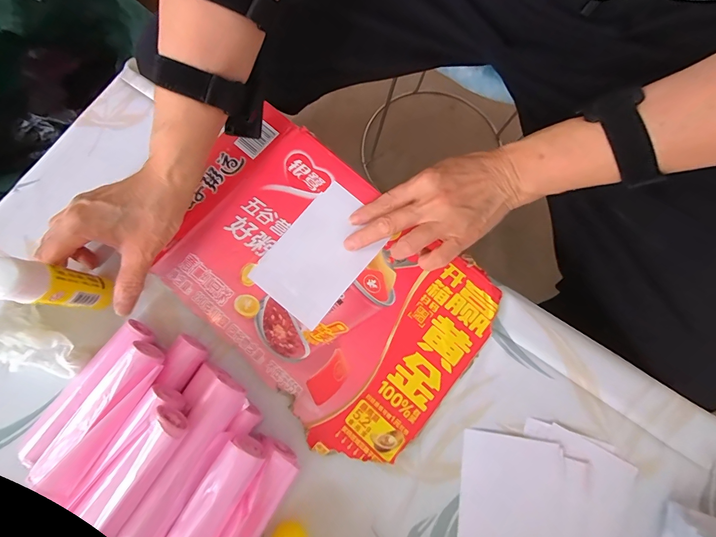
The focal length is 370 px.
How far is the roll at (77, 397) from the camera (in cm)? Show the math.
Opposite edges: (144, 325), (18, 457)
True span ≈ 15.1 cm
Span in the image = √((144 - 18)² + (457 - 325)²) = 182 px
Depth = focal length × true span / span in the image = 370 × 15.1 / 182 = 30.7 cm
